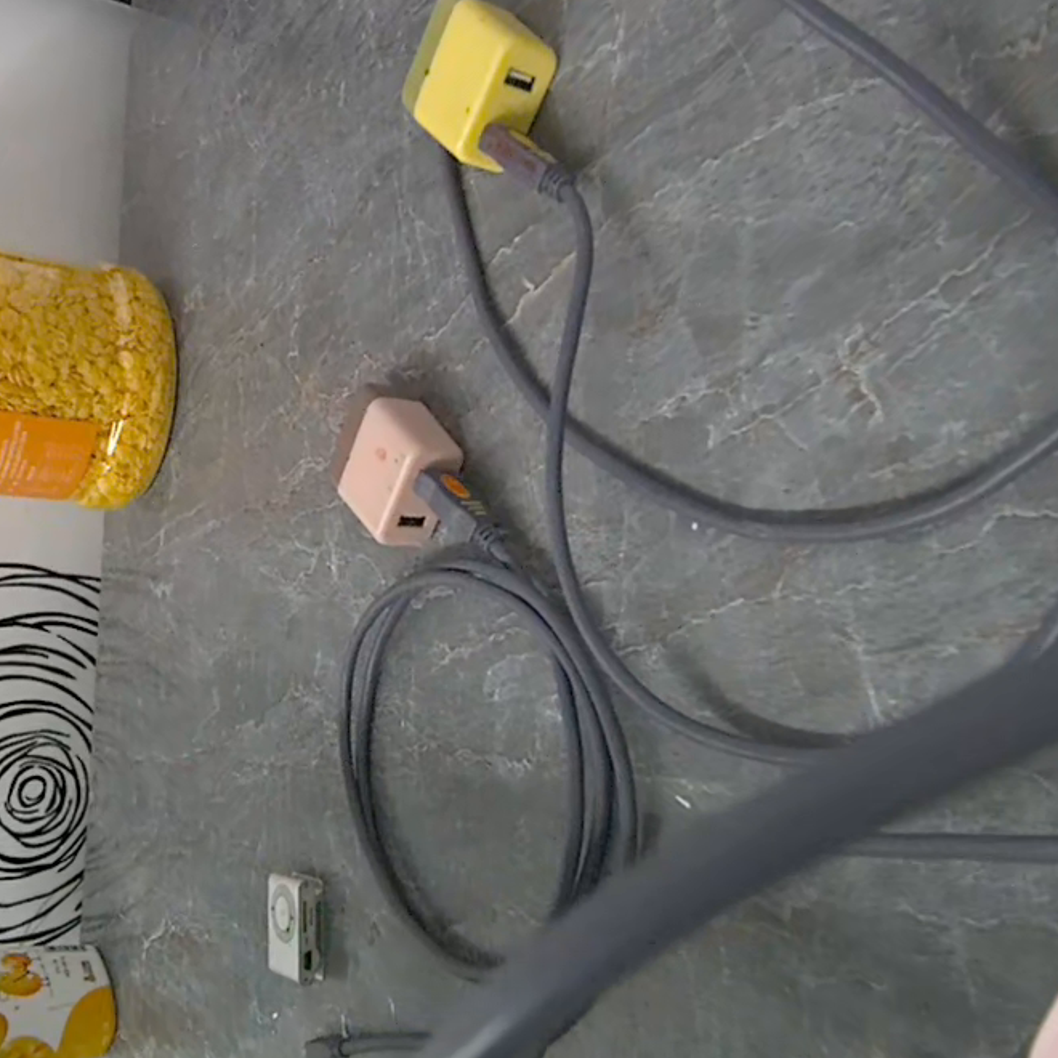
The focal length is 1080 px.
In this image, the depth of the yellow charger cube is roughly 35 cm.
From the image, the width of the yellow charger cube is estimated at 5 cm.
